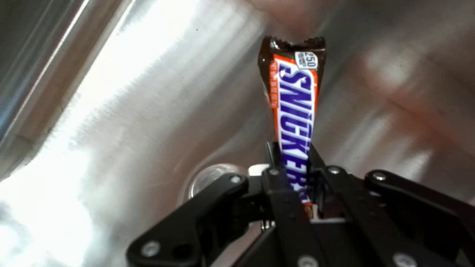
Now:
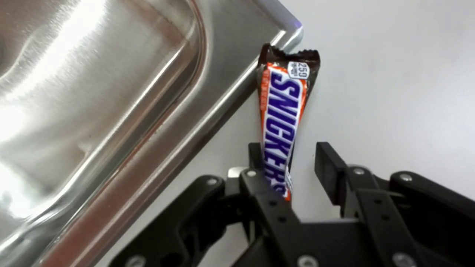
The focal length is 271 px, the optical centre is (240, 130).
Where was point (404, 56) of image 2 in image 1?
out of view
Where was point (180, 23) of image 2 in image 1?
out of view
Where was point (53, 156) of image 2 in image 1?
out of view
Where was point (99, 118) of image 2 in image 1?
out of view
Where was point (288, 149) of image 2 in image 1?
moved
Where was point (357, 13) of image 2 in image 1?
out of view
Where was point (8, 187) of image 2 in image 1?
out of view
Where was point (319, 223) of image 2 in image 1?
on the gripper
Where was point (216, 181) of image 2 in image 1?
on the gripper
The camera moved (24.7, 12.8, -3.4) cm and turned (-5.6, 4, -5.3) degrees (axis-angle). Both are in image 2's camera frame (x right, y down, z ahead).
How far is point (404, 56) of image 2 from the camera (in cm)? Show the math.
In image 1: out of view, so can't triangulate
Depth by eye ≈ 17.7 cm
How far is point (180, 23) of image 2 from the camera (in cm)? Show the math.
In image 1: out of view, so can't triangulate
Depth by eye ≈ 26.5 cm
